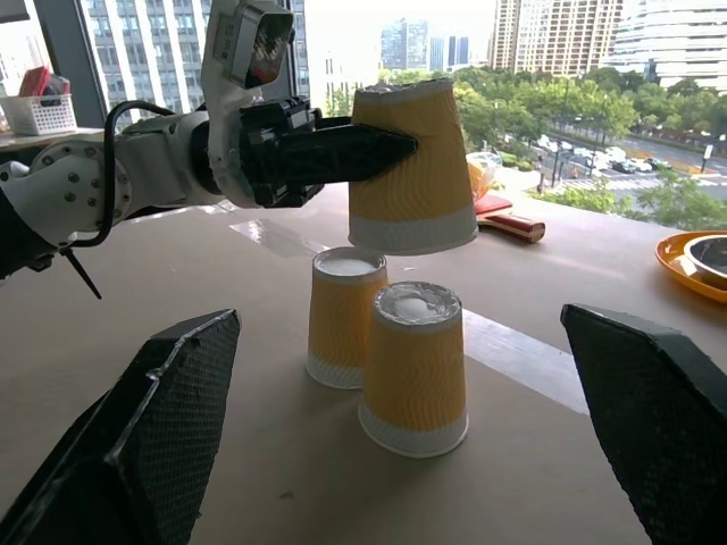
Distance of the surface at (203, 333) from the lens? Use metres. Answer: Close to 0.082 m.
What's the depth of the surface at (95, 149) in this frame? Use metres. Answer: Roughly 0.282 m from the viewpoint.
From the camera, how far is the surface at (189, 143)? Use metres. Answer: It's 0.289 m away.
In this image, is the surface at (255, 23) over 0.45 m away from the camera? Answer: no
